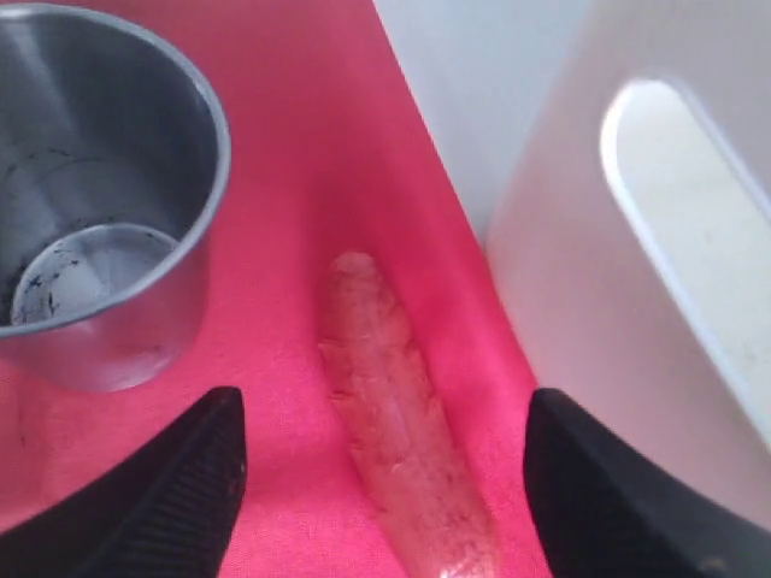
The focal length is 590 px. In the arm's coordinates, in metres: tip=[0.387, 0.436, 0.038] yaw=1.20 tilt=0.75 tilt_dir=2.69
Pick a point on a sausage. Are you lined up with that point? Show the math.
Sausage: pixel (398, 458)
Going straight down, the gripper lands at: (371, 453)
Offset right in the image ≈ 0.008 m
Offset up in the image ≈ -0.001 m
Image right, in the arm's axes = (cos(yaw), sin(yaw)) = (cos(1.20), sin(1.20)) = (0.362, 0.932)
Image up, in the arm's axes = (-sin(yaw), cos(yaw)) = (-0.932, 0.362)
Move = offset right · image right + offset up · image up = 0.008 · (0.362, 0.932) + (-0.001) · (-0.932, 0.362) = (0.004, 0.007) m
Target = tip + move = (0.387, 0.436) + (0.004, 0.007) = (0.391, 0.443) m
Length of the move = √(0.004² + 0.007²) = 0.008 m
Lined up (within 0.02 m)? 0.008 < 0.02, so yes
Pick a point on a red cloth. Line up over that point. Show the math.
Red cloth: pixel (302, 145)
Going straight down, the gripper lands at: (371, 453)
Offset right in the image ≈ -0.026 m
Offset up in the image ≈ 0.107 m
Image right, in the arm's axes = (cos(yaw), sin(yaw)) = (cos(1.20), sin(1.20)) = (0.362, 0.932)
Image up, in the arm's axes = (-sin(yaw), cos(yaw)) = (-0.932, 0.362)
Move = offset right · image right + offset up · image up = -0.026 · (0.362, 0.932) + 0.107 · (-0.932, 0.362) = (-0.109, 0.015) m
Target = tip + move = (0.387, 0.436) + (-0.109, 0.015) = (0.278, 0.451) m
Length of the move = √((-0.109)² + 0.015²) = 0.110 m
Lined up before the move (within 0.02 m)? 0.110 ≥ 0.02, so no
